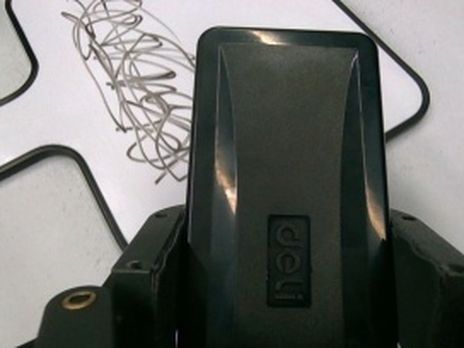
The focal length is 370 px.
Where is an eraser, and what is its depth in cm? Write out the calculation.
Pixel: (282, 222)
Opposite edges: (188, 217), (386, 217)
Apparent size = 386 − 188 = 198 px
Actual size ≈ 4.1 cm
Depth = focal length × actual size / apparent size = 370 × 4.1 / 198 = 7.7 cm
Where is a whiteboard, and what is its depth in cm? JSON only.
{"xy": [52, 128], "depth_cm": 18.1}
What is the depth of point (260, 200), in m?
0.08
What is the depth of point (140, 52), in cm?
19.7
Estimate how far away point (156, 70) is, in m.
0.19
